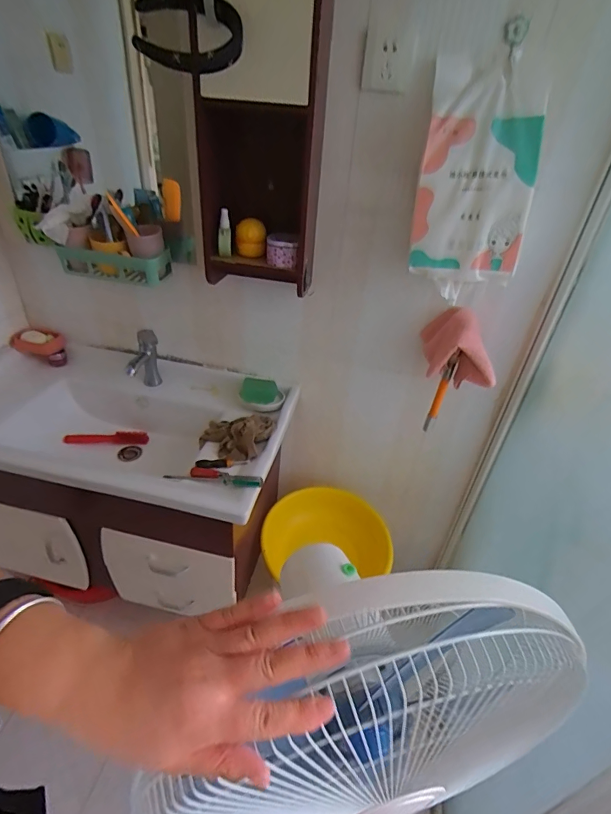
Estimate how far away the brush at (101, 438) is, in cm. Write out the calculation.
Edge pixels: (63, 437), (149, 438)
Physical span across the view ≈ 24.0 cm
Span in pixels = sqrt((149 - 63)^2 + (438 - 437)^2) = 86 px
Focal length ≈ 420 px
Depth = focal length * physical span / span in pixels = 420 * 24.0 / 86 = 117.2 cm
